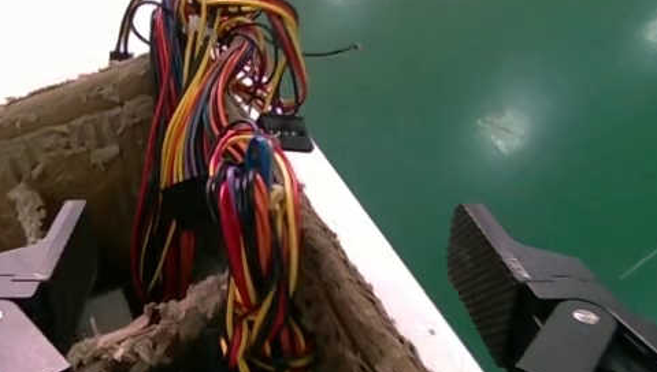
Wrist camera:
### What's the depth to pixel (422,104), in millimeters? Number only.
1563

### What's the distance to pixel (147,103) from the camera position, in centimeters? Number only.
24.8

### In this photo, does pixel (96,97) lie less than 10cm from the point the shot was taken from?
Nope.

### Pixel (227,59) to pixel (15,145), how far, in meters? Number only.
0.093

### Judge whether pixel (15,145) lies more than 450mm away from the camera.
Nope.

